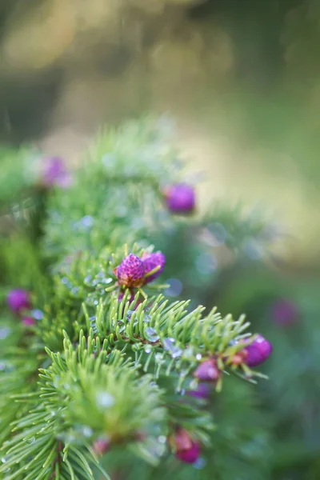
The purple cone @ <153, 265> from the bud @ <184, 446>, distance? Answer: Roughly 7.4 centimetres
Distance of point <4, 398> relative to point <242, 329>? Answer: Roughly 10.7 centimetres
please estimate depth for the purple cone @ <153, 265> Answer: Roughly 26.8 centimetres
Tell me the distance from the viewpoint to the bud @ <184, 446>. Answer: Roughly 27.4 centimetres
